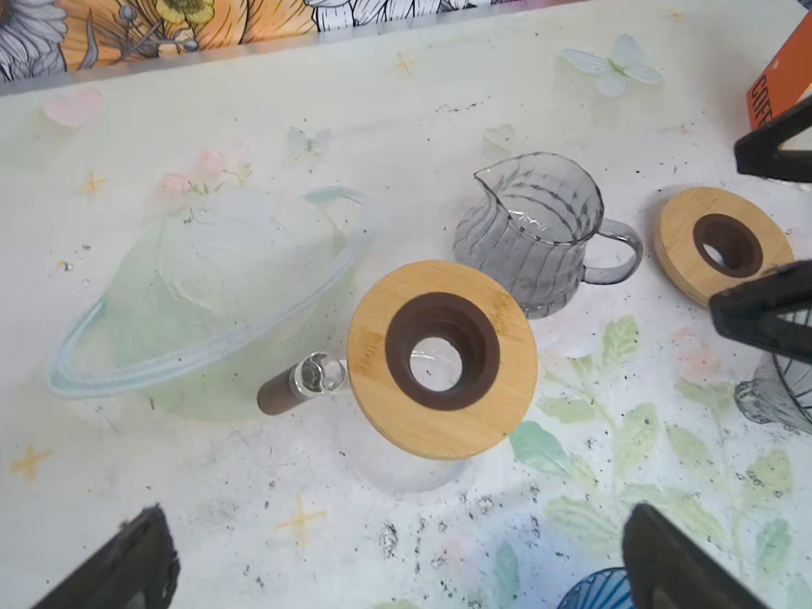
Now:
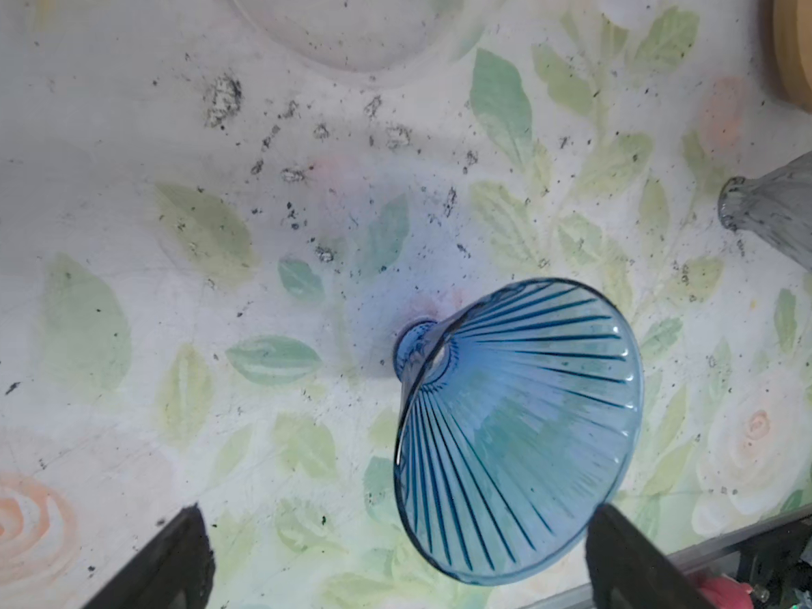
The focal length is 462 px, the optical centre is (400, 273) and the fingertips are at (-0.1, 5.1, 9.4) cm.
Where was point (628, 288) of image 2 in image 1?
[710, 516]
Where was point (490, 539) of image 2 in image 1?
out of view
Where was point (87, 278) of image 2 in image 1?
out of view
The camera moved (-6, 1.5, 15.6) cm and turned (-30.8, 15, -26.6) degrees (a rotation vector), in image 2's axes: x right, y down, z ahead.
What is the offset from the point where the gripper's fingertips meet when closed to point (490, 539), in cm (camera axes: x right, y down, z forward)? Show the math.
In image 1: out of view, so can't triangulate
Depth by eye ≈ 15.9 cm
Right of the camera ≈ 3.1 cm
Down from the camera ≈ 8.6 cm
Offset = (right, down, depth) - fingertips = (3.1, 8.6, 15.9) - (-0.1, 5.1, 9.4) = (3.2, 3.5, 6.5) cm
Would the fingertips close on that exact spot? no
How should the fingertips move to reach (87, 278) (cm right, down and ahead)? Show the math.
In image 1: out of view, so can't triangulate
Depth by eye ≈ 15.8 cm
Right of the camera = (x - centre x) × depth / focal length = (87 - 400) × 15.8 / 462 = -10.7 cm
Down from the camera = (y - centre y) × depth / focal length = (278 - 273) × 15.8 / 462 = 0.2 cm
Offset = (right, down, depth) - fingertips = (-10.7, 0.2, 15.8) - (-0.1, 5.1, 9.4) = (-10.6, -4.9, 6.4) cm
Would the fingertips close on that exact spot? no
